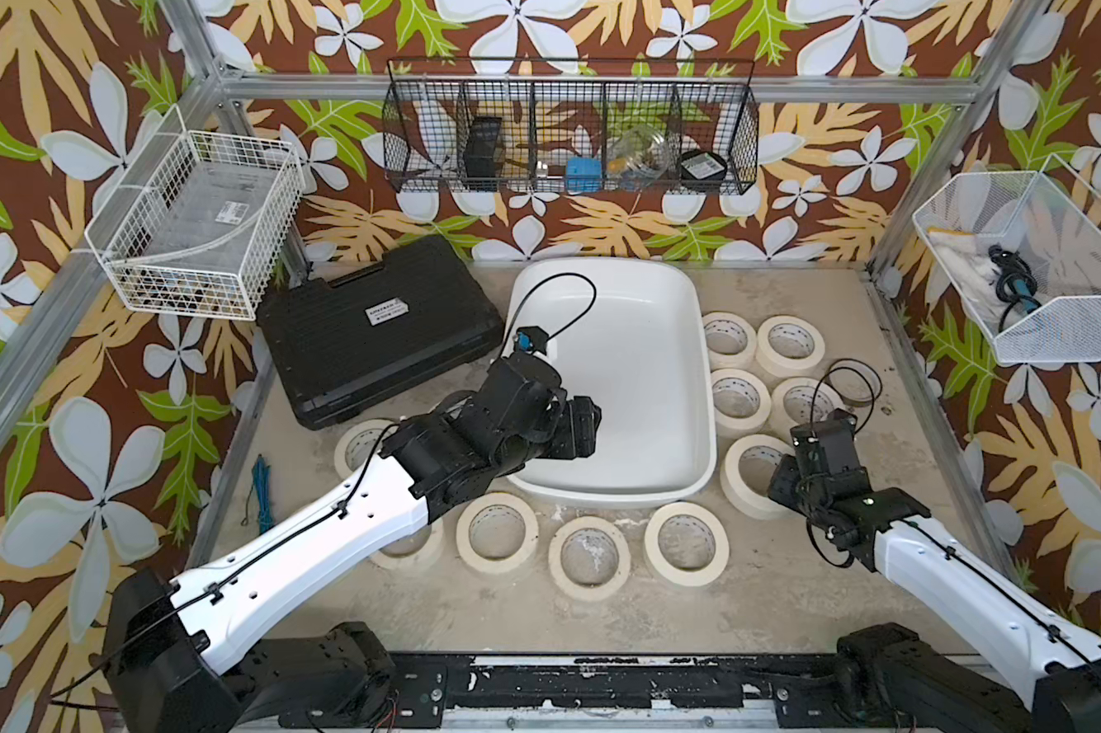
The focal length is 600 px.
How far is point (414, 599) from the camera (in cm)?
83.0
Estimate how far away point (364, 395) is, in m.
0.983
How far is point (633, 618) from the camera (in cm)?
81.5
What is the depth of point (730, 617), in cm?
81.8
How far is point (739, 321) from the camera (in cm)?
110.2
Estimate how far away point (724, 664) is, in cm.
77.8
